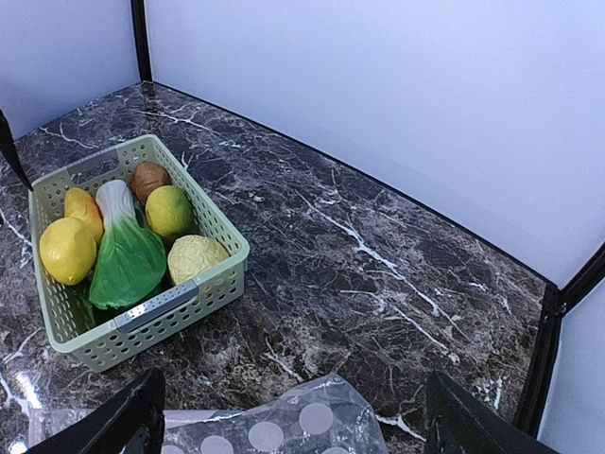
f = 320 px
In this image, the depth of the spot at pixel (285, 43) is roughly 21.1 inches.
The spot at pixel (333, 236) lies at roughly 17.3 inches from the camera.
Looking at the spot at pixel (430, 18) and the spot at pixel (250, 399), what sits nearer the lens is the spot at pixel (250, 399).
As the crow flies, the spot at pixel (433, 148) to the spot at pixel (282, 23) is 13.8 inches.
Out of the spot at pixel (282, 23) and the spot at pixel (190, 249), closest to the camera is the spot at pixel (190, 249).
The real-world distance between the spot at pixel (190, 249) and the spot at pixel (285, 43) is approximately 17.1 inches.
